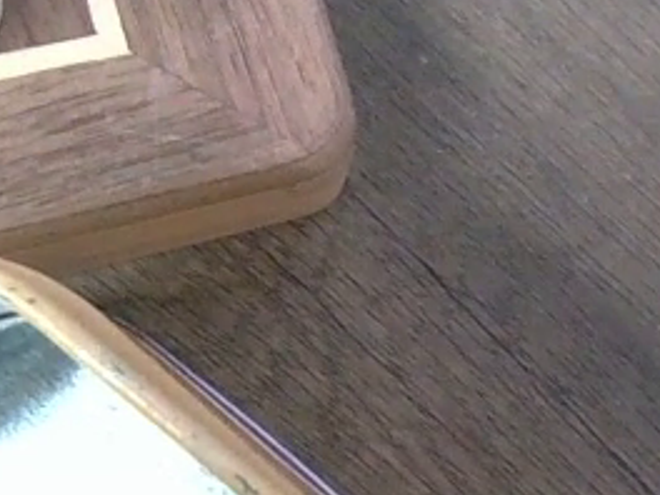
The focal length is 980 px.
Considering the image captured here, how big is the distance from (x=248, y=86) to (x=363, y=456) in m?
0.05

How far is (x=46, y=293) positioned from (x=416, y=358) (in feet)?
0.22

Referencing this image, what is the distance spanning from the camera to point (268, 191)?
0.404 feet

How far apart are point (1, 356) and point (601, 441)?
0.08 meters

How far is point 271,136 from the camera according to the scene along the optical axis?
0.12 m

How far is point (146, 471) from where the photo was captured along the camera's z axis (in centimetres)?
13.5

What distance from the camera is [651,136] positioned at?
0.15 meters

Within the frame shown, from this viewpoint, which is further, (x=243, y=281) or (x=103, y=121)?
(x=243, y=281)

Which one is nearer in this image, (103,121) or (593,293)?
(103,121)

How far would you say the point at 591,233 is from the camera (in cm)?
14.6

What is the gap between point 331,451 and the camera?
5.48 inches

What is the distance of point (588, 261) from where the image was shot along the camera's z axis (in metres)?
0.14

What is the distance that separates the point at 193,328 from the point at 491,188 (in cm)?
4.8

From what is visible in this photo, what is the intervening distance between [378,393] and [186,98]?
4.9 cm

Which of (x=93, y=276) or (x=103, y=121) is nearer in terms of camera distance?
(x=103, y=121)

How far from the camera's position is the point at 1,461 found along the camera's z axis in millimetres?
135

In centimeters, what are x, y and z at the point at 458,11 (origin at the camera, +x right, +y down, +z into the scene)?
(2.0, -3.6, 15.1)

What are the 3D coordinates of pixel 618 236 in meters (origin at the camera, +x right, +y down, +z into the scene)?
(0.044, -0.002, 0.146)

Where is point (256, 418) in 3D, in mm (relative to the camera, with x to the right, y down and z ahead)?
(-10, 24, 139)

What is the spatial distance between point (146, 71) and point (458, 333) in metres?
0.06

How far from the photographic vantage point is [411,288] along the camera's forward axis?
143 millimetres
